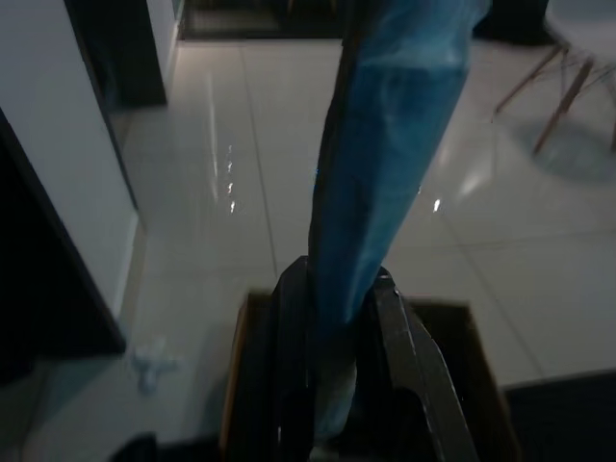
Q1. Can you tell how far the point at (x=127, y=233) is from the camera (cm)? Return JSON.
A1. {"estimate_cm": 92.9}

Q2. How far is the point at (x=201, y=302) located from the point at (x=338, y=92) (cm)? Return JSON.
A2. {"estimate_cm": 87.9}

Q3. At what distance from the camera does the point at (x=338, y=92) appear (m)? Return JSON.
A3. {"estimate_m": 0.058}

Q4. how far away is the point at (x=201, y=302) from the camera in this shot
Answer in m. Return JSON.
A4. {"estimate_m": 0.881}

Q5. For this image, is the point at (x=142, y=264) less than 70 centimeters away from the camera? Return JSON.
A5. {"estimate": false}

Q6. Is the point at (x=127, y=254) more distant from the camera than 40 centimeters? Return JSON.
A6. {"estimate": true}

